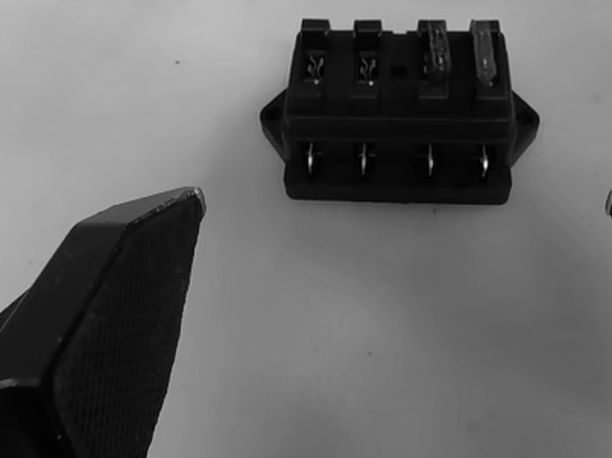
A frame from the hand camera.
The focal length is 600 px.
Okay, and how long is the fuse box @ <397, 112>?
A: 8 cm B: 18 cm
A

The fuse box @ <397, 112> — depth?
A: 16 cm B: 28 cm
A

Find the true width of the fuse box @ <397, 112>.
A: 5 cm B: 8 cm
A

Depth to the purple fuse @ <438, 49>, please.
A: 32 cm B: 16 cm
B

